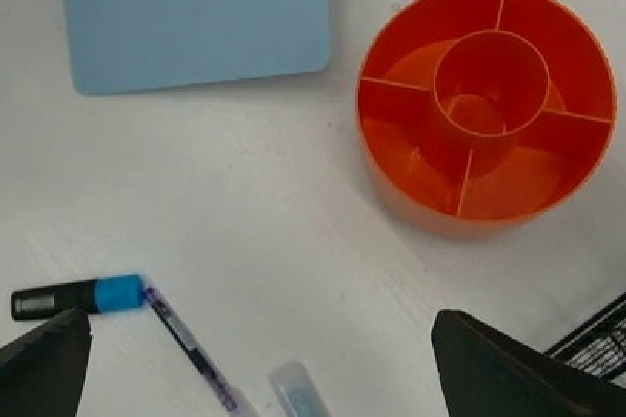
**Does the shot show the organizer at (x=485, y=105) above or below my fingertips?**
Above

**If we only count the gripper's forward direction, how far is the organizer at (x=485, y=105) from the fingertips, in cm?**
Approximately 26.0 cm

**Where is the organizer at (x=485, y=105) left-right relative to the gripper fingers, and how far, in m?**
Right: 0.155 m

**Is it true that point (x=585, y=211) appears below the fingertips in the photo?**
No

